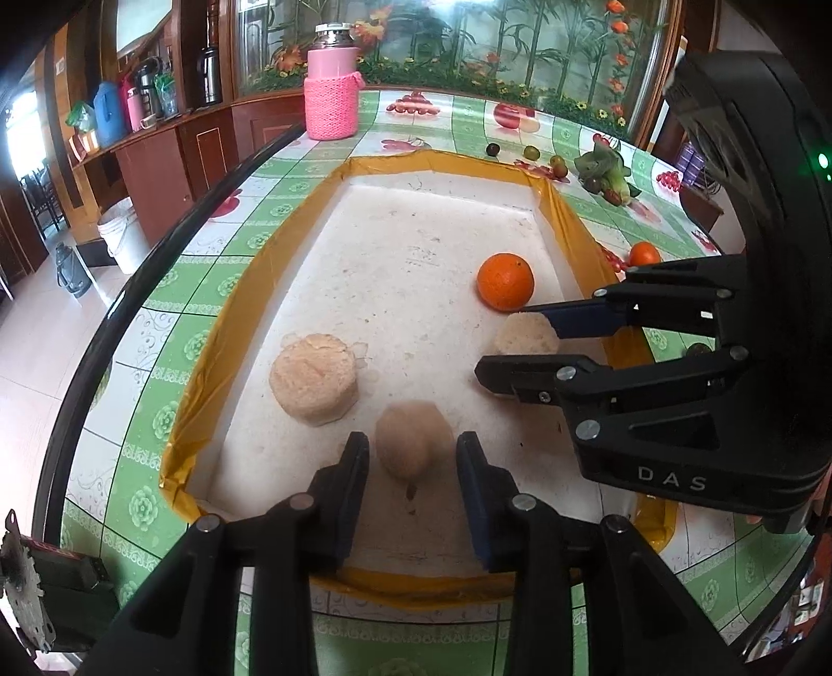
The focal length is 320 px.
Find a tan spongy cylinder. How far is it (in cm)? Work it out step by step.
Position in the image: (315, 380)
Opposite edges: (273, 393), (357, 365)
Size in pixels = sqrt((357 - 273)^2 + (393 - 365)^2) = 89 px
Real size ≈ 3.5 cm
Distance = focal length * real size / size in pixels = 320 * 3.5 / 89 = 12.6 cm
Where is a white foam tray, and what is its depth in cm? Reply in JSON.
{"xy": [208, 364], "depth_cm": 10.9}
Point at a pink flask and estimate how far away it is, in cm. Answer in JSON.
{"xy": [333, 94], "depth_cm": 30.2}
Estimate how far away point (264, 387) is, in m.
0.141
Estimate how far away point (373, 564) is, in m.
0.101
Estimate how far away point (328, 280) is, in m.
0.188
